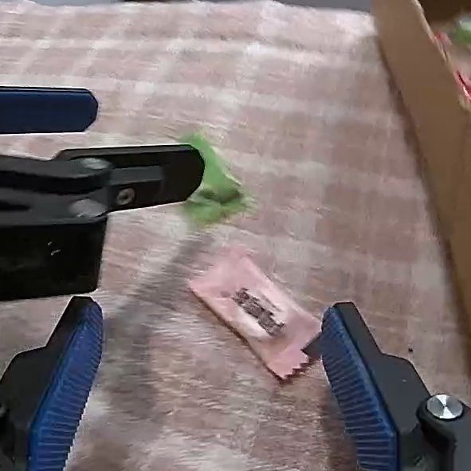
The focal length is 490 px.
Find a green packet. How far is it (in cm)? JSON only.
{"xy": [217, 193], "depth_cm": 19.6}
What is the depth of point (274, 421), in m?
0.135
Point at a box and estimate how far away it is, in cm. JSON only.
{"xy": [444, 161], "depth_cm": 15.3}
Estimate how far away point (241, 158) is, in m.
0.208
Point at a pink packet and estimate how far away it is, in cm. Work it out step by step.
Pixel: (257, 320)
Opposite edges: (236, 334), (283, 289)
Size in pixels = √((283 - 236)² + (334 - 289)²) = 65 px
True size ≈ 2.2 cm
Distance = focal length · true size / size in pixels = 490 · 2.2 / 65 = 16.6 cm
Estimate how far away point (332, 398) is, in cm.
13.7
